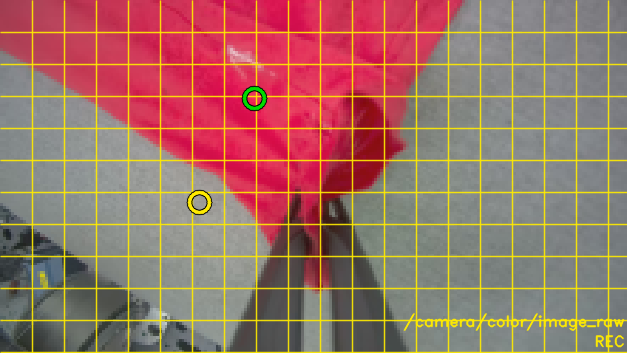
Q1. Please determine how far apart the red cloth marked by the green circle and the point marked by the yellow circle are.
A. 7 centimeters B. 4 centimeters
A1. A. 7 centimeters

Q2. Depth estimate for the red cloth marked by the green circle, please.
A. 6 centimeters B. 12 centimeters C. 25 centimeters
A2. B. 12 centimeters

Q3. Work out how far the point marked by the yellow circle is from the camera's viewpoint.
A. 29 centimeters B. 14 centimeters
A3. B. 14 centimeters

